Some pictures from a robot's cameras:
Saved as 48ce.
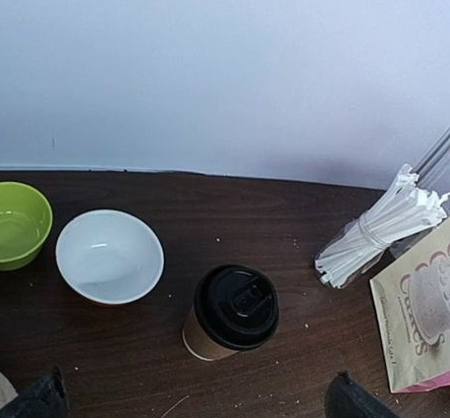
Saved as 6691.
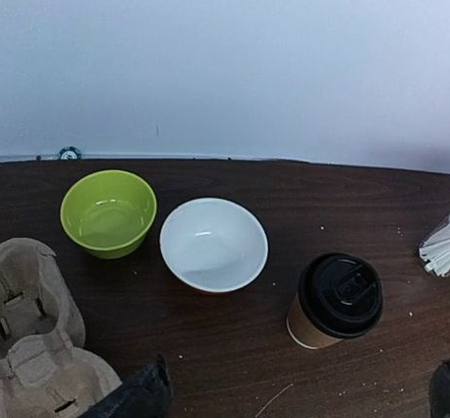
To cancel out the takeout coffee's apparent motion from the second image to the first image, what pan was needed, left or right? left
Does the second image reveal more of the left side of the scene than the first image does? yes
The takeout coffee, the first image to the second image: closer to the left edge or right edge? right edge
